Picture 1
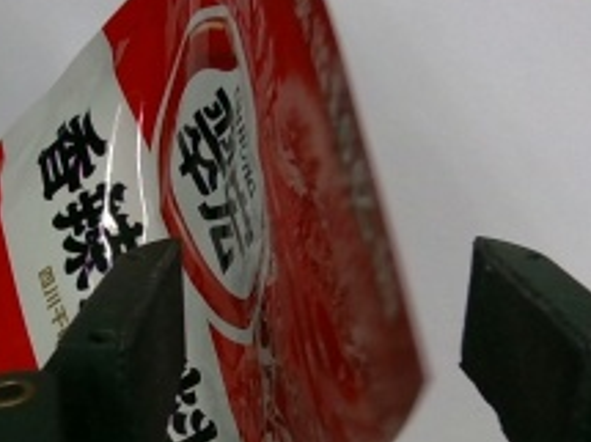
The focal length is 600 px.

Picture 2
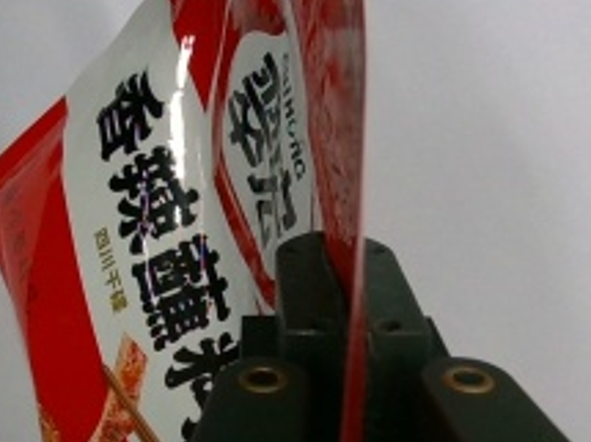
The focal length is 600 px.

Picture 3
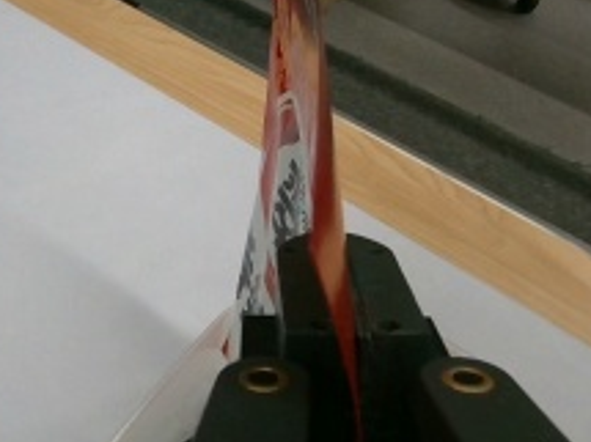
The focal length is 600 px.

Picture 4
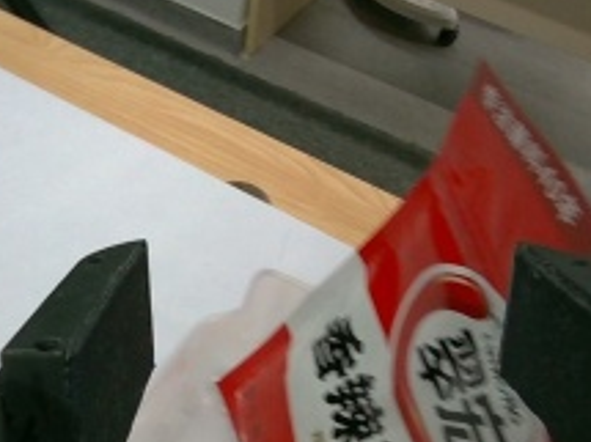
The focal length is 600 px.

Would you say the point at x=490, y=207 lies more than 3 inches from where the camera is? yes
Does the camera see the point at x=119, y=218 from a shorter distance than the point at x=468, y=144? no
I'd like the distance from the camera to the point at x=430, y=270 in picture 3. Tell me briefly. I'd say 15.3 inches.
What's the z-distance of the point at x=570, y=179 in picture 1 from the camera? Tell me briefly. Roughly 12.2 inches.
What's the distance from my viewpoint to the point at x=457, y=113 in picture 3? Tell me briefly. Somewhere near 56.9 inches.
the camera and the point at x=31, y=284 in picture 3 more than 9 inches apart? yes
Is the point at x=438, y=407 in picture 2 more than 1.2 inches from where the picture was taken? yes
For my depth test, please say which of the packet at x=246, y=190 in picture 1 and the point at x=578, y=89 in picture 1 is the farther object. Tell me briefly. The point at x=578, y=89 in picture 1 is further.
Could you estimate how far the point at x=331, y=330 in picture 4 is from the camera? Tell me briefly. About 9.8 inches.
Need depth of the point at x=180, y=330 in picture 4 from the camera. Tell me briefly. 14.0 inches or so.
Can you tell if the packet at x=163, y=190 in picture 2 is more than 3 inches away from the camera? yes
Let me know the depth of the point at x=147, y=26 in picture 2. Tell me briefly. The depth is 6.8 inches.
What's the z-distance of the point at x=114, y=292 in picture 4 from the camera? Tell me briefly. Somewhere near 3.3 inches.
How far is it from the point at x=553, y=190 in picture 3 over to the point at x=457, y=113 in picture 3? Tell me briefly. It's about 11.2 inches.
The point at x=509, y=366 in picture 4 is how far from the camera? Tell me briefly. It's about 3.9 inches away.
